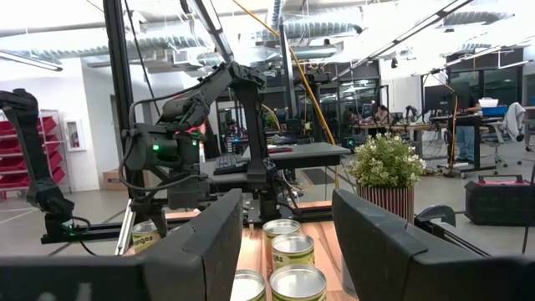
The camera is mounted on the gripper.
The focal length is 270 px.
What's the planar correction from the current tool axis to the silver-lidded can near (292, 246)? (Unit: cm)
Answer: Right by 3.0 centimeters, down by 22.5 centimeters.
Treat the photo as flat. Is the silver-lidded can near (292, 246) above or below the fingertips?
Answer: Below.
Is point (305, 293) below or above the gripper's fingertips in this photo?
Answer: Below.
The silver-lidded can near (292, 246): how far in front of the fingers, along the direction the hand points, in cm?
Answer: About 24.3 centimeters.
